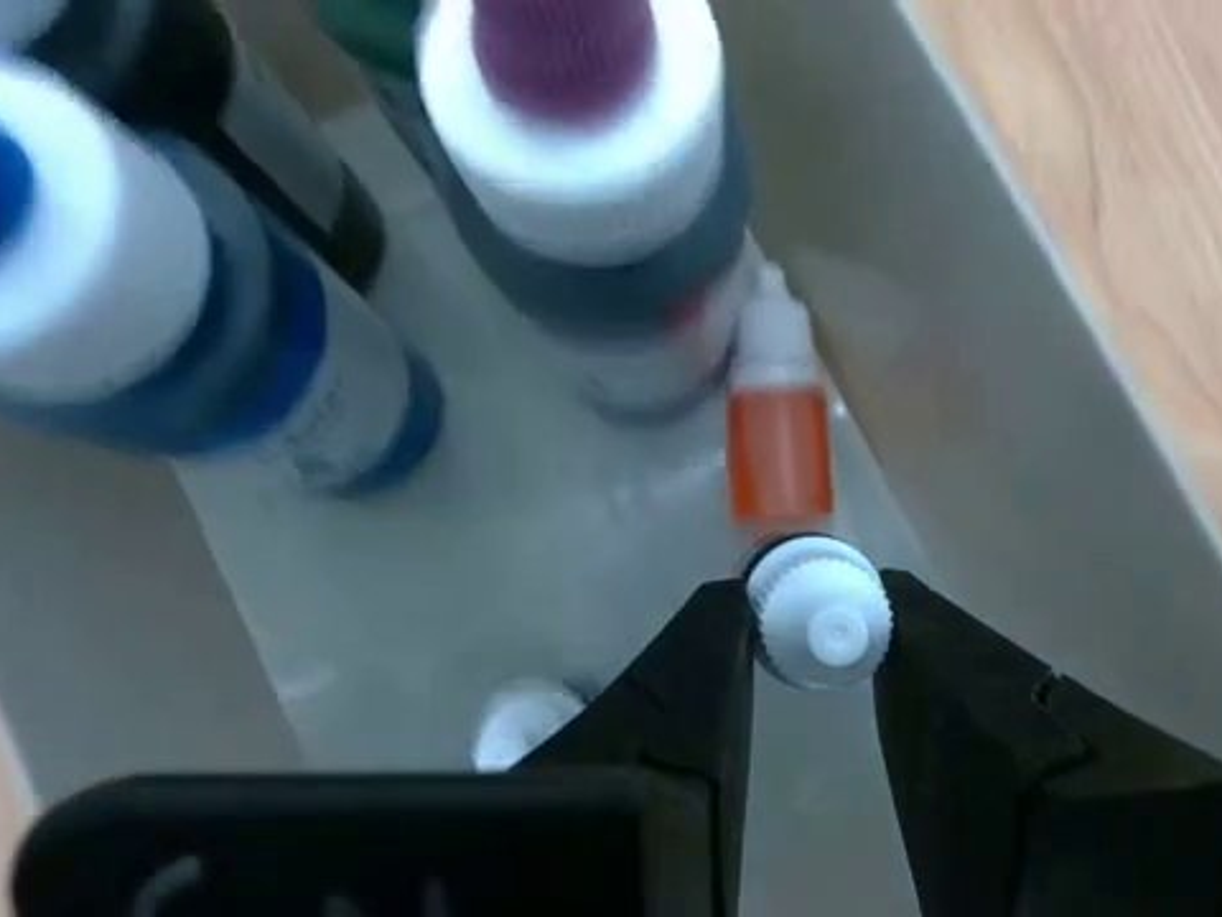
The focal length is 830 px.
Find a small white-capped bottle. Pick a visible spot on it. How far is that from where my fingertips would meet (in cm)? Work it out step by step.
Where the fingertips would meet: pixel (808, 603), depth ≈ 10.9 cm
Small white-capped bottle: pixel (818, 615), depth ≈ 8.5 cm
Ahead = object depth − fingertip depth = 8.5 − 10.9 = -2.4 cm
Right of the fingertips ≈ -0.1 cm
Down from the fingertips ≈ -0.3 cm
Distance = √(ahead² + right² + down²) = √((-2.4)² + (-0.1)² + (-0.3)²) = 2.4 cm
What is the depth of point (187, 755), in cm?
13.1
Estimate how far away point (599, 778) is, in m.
0.036
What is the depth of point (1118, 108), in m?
0.184
